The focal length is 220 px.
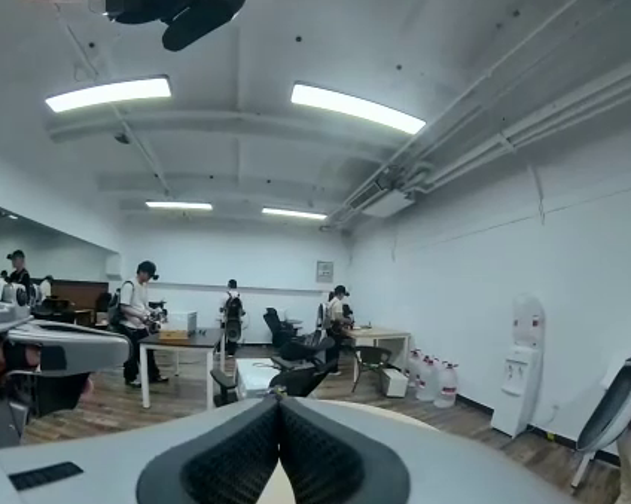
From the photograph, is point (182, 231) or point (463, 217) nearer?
point (463, 217)

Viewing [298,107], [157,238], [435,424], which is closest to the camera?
[435,424]

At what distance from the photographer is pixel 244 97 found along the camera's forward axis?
261.4cm

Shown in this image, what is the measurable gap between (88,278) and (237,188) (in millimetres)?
4633

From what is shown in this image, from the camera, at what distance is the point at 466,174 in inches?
123.29

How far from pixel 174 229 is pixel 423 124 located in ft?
18.577

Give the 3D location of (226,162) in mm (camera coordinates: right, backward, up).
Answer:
(-1579, -3914, 1700)

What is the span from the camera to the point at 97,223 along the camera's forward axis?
11.775ft

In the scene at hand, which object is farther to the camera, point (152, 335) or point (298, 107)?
point (298, 107)

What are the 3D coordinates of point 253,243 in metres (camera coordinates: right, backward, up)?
(-1.608, -5.801, 0.256)

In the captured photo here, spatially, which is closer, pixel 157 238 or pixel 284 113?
pixel 284 113

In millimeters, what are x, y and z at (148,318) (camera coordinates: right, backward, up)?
(-2056, -2226, -781)

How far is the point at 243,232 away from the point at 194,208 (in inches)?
54.96

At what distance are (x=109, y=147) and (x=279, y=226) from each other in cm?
426.7

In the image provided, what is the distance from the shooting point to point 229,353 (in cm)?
436.9

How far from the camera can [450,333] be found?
2.934m

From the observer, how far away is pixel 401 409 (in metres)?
2.336

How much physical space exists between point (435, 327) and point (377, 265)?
214.2 cm

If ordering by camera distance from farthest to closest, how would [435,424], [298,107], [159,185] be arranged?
[159,185]
[298,107]
[435,424]

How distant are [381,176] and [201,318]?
511.6 cm

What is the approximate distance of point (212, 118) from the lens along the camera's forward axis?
2.847 meters

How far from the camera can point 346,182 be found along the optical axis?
466.3cm

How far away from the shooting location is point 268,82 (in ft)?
8.086
